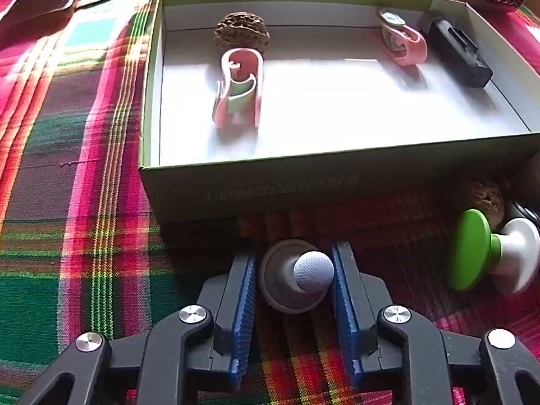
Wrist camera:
In image pixels, stepping by dx = x of the walnut minus x of the pink clip moves you which way, left or right?
Left
Someone sharing the camera's viewpoint is told to glance toward the pink clip. With 12 o'clock straight ahead, should they glance nearer 3 o'clock or 9 o'clock?
3 o'clock
